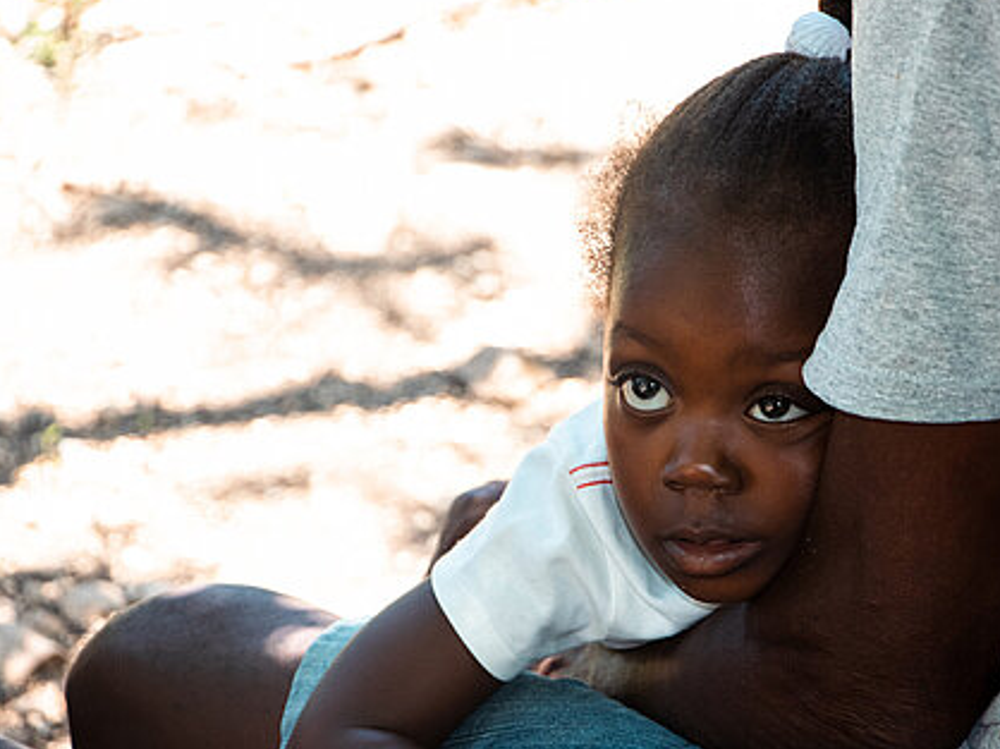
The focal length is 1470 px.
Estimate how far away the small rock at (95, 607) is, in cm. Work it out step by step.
Endpoints: (65, 617), (117, 584)
True size ≈ 11.7 cm
Size in the image = √((117 − 65)² + (617 − 584)²) = 62 px
Depth = focal length × true size / size in the image = 1470 × 11.7 / 62 = 277.4 cm
